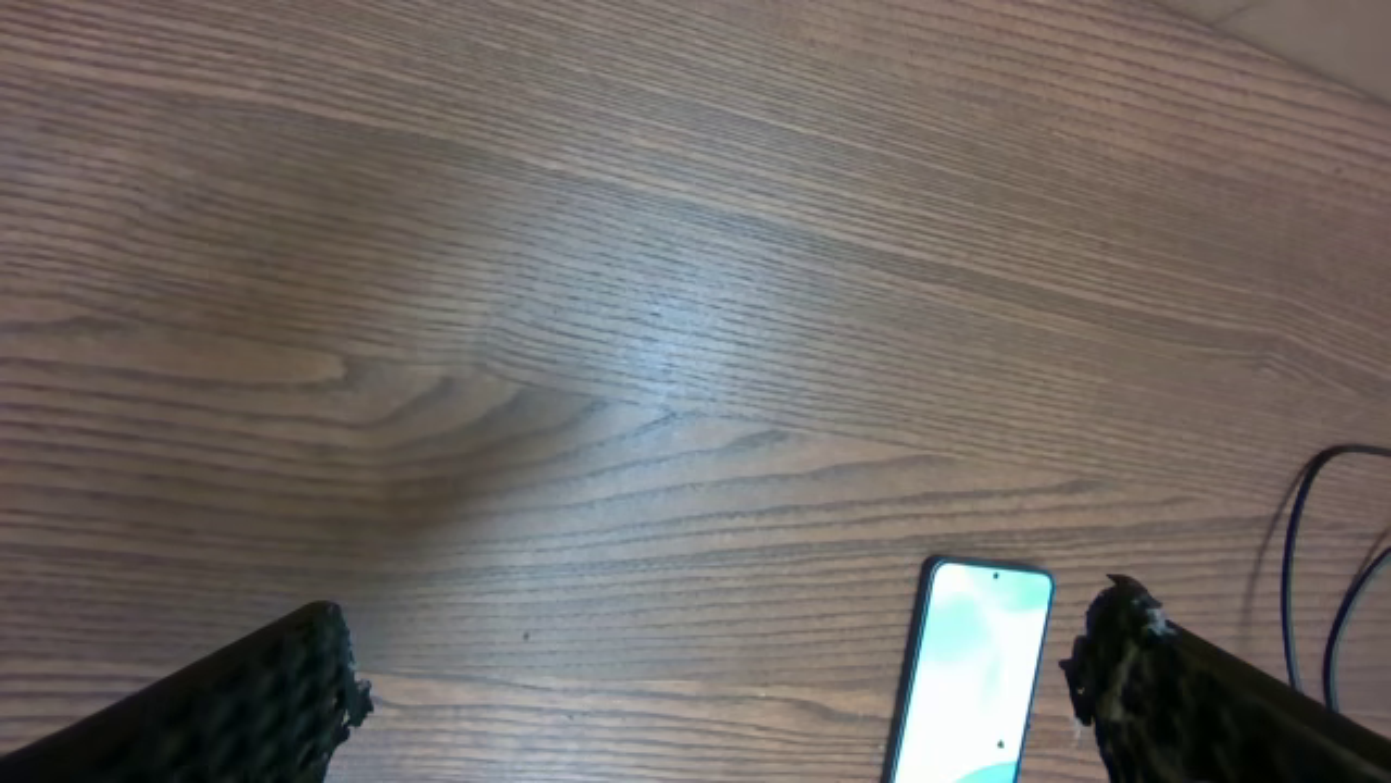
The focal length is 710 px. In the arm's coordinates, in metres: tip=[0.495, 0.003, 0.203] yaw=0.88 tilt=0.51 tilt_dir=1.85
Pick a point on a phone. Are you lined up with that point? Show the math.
Phone: at (983, 610)
Where the gripper would land: (542, 454)
Gap right in the picture ≈ 0.217 m
Gap up in the picture ≈ -0.083 m
Picture right, in the arm's axes = (cos(yaw), sin(yaw)) = (cos(0.88), sin(0.88)) = (0.637, 0.771)
Picture up, in the arm's axes = (-sin(yaw), cos(yaw)) = (-0.771, 0.637)
Move = gap right × picture right + gap up × picture up = 0.217 × (0.637, 0.771) + (-0.083) × (-0.771, 0.637) = (0.202, 0.114) m
Goal = tip + move = (0.495, 0.003) + (0.202, 0.114) = (0.697, 0.117) m
Distance to move = √(0.202² + 0.114²) = 0.232 m
Lined up (within 0.02 m)? 0.232 ≥ 0.02, so no
